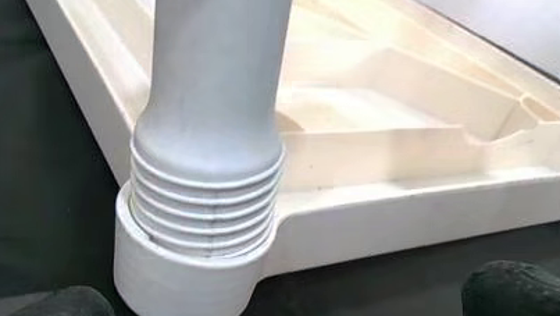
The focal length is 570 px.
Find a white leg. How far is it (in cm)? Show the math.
Pixel: (196, 205)
Endpoints: (147, 106), (274, 120)
Span in the image = √((274 - 147)² + (120 - 106)²) = 128 px
Physical span ≈ 3.7 cm
Distance = focal length · physical span / span in the image = 570 · 3.7 / 128 = 16.5 cm
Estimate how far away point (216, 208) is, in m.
0.17
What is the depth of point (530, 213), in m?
0.32
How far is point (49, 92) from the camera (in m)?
0.30
